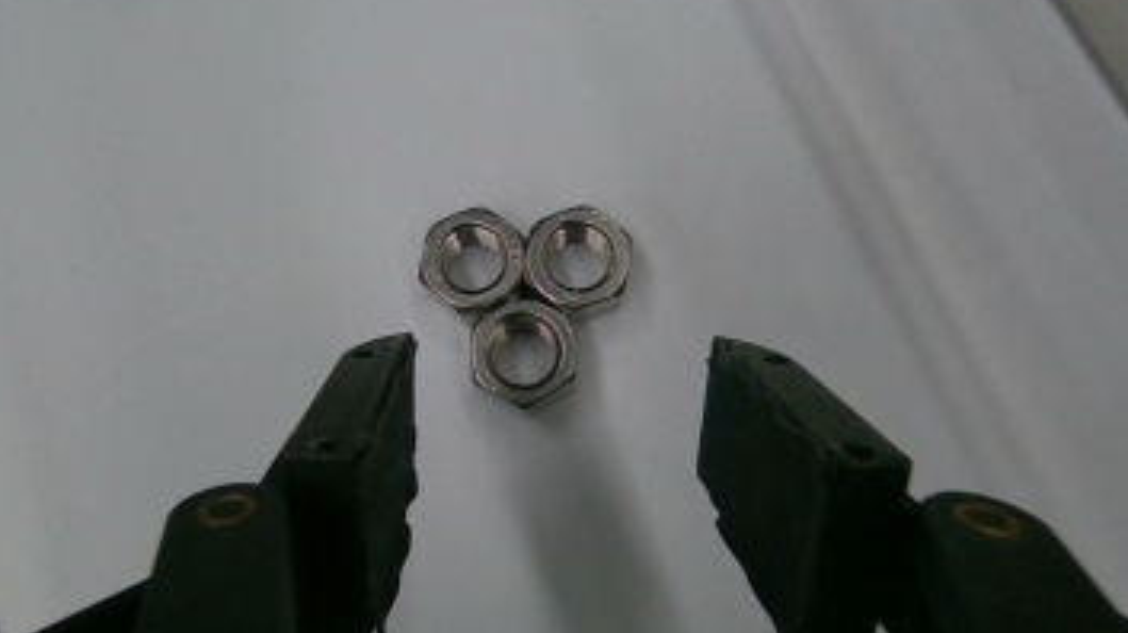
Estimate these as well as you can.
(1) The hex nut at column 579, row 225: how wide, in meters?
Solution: 0.022 m
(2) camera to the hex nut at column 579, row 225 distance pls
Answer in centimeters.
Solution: 15.4 cm
